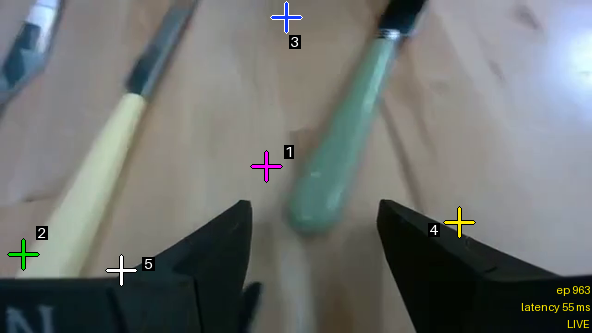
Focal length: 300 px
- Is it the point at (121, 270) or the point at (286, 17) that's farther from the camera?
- The point at (286, 17).
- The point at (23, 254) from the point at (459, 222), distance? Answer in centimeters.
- 17.1 cm.
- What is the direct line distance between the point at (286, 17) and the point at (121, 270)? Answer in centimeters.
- 14.7 cm.
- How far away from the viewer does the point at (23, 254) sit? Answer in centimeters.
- 12.0 cm.
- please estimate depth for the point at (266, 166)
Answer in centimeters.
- 12.6 cm.
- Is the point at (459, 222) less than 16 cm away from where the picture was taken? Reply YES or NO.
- YES.
